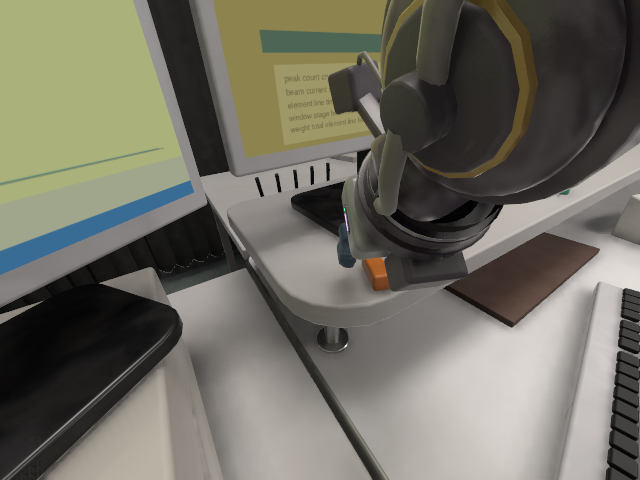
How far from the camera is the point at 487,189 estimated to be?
6.4 cm

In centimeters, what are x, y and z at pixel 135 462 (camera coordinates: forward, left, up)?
(13.6, 9.5, -11.5)

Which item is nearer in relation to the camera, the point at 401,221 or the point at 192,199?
the point at 401,221

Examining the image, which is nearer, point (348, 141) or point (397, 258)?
point (397, 258)

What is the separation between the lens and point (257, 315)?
439mm

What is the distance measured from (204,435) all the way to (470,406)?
275mm

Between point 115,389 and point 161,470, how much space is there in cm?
5.8

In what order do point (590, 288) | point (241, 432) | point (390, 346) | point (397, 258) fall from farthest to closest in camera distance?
point (590, 288), point (390, 346), point (241, 432), point (397, 258)

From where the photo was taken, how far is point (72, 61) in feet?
0.509

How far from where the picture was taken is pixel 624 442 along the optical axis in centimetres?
22.9

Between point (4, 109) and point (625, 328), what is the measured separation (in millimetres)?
608

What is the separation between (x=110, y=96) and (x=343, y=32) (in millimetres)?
219

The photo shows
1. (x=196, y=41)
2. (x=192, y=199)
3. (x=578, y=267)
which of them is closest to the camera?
(x=192, y=199)

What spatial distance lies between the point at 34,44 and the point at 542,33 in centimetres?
22.4

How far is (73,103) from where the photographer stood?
15.8cm

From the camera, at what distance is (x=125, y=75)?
181 mm

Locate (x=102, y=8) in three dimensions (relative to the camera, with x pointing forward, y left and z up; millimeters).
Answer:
(165, 137, 145)

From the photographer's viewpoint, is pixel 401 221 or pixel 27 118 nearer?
pixel 401 221

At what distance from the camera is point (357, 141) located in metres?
0.326

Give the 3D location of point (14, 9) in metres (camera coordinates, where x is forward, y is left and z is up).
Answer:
(0.132, 0.154, 0.116)

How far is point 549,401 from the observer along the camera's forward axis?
28.8 cm

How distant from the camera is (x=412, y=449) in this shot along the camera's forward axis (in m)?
0.259

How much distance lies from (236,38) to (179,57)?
150.7 cm
